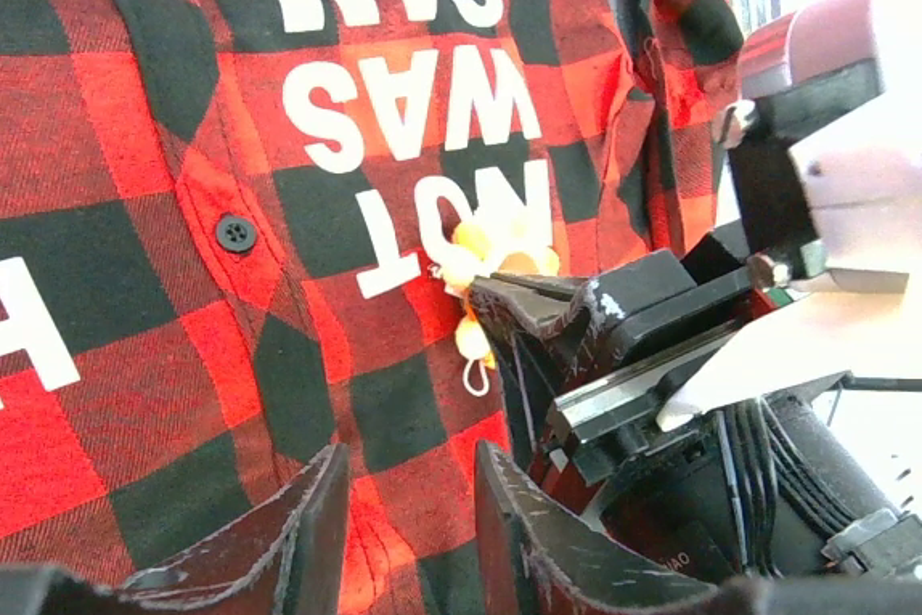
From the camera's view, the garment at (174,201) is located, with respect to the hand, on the left.
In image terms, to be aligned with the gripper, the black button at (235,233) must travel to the right.
